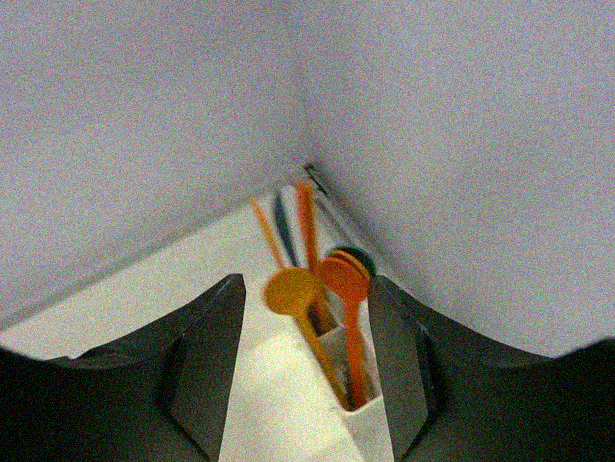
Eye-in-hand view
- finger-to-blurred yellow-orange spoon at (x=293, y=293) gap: 13 cm
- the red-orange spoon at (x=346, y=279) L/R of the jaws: Right
